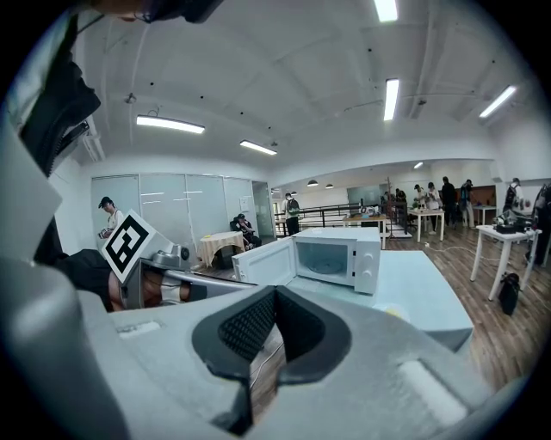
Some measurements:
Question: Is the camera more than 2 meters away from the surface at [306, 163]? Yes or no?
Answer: yes

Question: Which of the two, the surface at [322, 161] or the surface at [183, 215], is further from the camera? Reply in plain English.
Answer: Of the surface at [322, 161] and the surface at [183, 215], the more remote from the camera is the surface at [322, 161].

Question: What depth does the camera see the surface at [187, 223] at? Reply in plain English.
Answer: The estimated depth of the surface at [187, 223] from the camera is 2.70 meters.

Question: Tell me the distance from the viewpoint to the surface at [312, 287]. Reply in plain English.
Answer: The surface at [312, 287] has a depth from the camera of 0.59 meters.

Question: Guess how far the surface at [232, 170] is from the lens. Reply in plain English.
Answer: The surface at [232, 170] lies at roughly 3.77 meters from the camera.

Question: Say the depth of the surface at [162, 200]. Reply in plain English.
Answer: The surface at [162, 200] has a depth from the camera of 2.28 meters.

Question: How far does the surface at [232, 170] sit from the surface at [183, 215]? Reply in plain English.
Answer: Taking depth into account, the surface at [183, 215] and the surface at [232, 170] are 1.98 meters apart.

